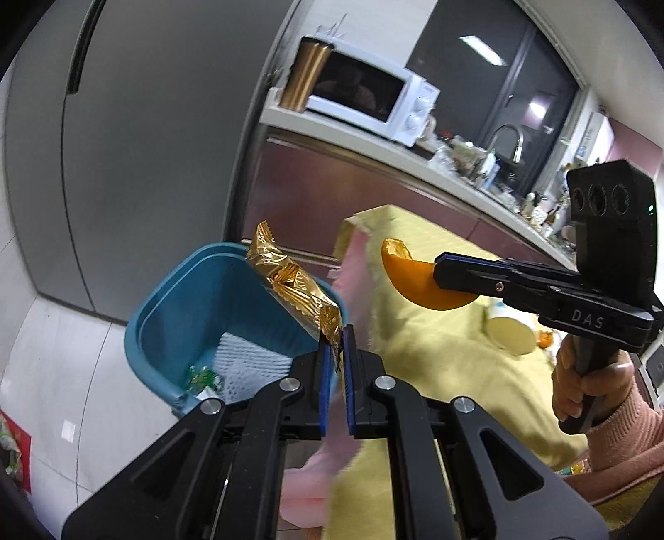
Query: Work out whether the pale paper cup seen at x=508, y=327 or the yellow cloth seen at x=436, y=353 is the more distant one.
Result: pale paper cup
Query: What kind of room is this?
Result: A kitchen
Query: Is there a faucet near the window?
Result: Yes, there is
Query: please estimate depth for the copper tumbler seen at x=304, y=75
[millimetres] Just the number.
Result: 474
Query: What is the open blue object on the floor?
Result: It is a plastic bin with some trash in it.
Query: Depth estimate for point x=338, y=324, please. [millimetres] Just the number.
Result: 124
